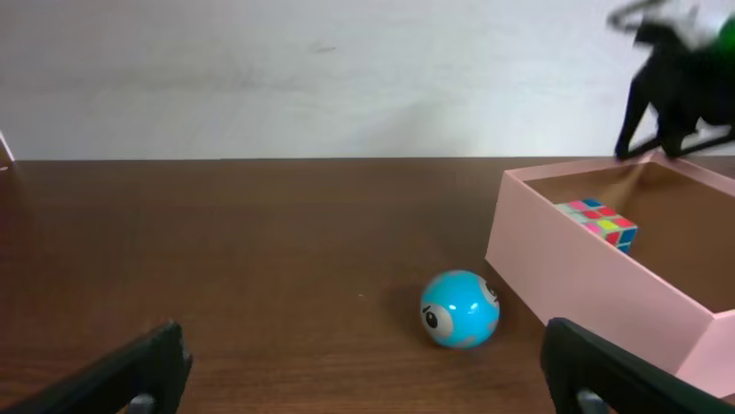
Input: If the blue ball tows the multicoloured puzzle cube seen at (598, 217) behind it, which way is the pair heading in the image, right or left?
Output: Left.
Input: After rotating the image 180 degrees, would the multicoloured puzzle cube seen at (598, 217) be shown higher than the blue ball?
Output: No.
Input: To widen the gap between the blue ball and the multicoloured puzzle cube seen at (598, 217) by moving only the blue ball, should it be shoved right or left in the image?
Output: Left.
